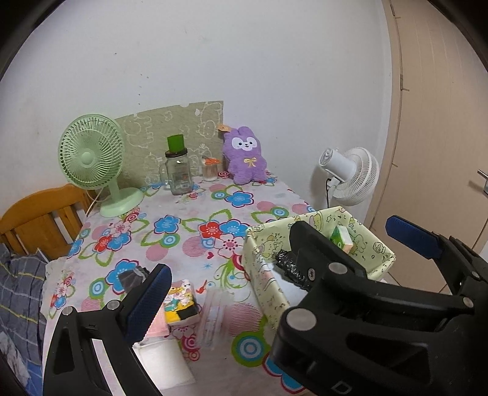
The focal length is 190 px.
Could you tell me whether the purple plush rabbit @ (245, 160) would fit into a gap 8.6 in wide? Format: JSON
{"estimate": true}

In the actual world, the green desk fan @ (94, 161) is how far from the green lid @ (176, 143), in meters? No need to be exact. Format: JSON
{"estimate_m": 0.25}

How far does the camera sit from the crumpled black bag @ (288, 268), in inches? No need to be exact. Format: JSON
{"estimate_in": 11}

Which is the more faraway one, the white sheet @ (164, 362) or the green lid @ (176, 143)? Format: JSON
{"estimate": "green lid"}

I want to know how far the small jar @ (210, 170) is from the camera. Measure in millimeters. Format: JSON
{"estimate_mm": 634}

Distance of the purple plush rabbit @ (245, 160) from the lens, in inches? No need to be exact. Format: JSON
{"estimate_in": 24}

